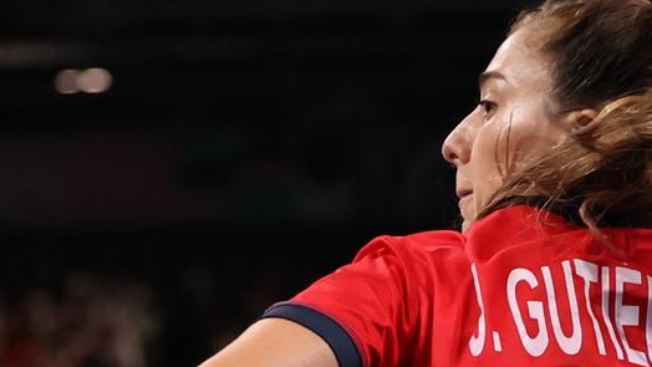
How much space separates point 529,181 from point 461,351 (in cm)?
28

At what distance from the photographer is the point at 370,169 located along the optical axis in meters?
16.7

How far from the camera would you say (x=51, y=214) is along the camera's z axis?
17858mm

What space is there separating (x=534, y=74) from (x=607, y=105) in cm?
17

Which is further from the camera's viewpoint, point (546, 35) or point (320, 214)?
point (320, 214)

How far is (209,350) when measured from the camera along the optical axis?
16369 mm

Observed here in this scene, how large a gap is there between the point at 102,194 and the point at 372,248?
1561 centimetres

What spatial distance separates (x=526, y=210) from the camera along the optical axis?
2.33m

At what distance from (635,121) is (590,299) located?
0.23 meters

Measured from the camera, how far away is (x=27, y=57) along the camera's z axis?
16.7 m

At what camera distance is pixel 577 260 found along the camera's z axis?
2260 mm

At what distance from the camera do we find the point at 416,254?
88.7 inches

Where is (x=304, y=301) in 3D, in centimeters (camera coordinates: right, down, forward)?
(-2, 13, 211)

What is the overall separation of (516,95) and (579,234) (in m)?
0.29

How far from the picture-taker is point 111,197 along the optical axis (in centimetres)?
1770

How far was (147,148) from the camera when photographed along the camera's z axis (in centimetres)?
1773

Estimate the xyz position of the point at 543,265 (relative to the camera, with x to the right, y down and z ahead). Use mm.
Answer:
(260, 98, 2251)

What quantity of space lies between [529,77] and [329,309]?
1.89 feet

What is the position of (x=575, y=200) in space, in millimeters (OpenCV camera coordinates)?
(311, 21, 2337)
